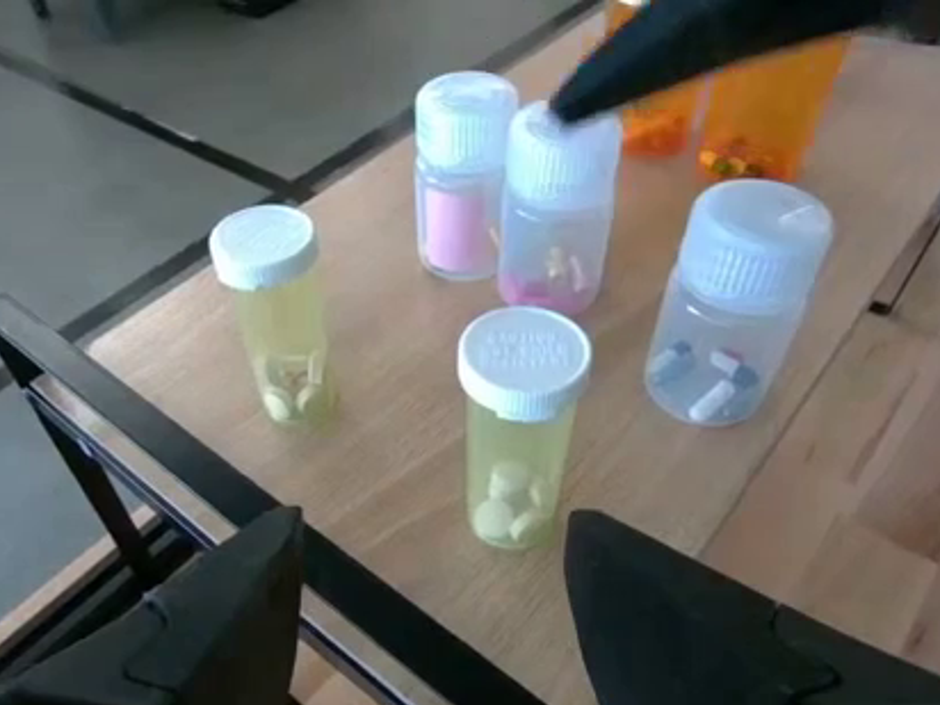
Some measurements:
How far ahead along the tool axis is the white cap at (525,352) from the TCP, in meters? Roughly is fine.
0.05 m.
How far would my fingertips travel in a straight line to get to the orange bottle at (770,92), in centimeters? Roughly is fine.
24 cm.
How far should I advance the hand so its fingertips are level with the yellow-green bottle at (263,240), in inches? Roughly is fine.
4 in.
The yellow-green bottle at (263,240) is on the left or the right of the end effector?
Left.
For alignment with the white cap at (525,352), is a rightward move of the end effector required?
Yep.
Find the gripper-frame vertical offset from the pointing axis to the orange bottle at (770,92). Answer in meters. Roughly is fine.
Up by 0.08 m.
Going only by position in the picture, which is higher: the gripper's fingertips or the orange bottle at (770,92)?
The orange bottle at (770,92).
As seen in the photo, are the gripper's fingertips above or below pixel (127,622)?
Above.
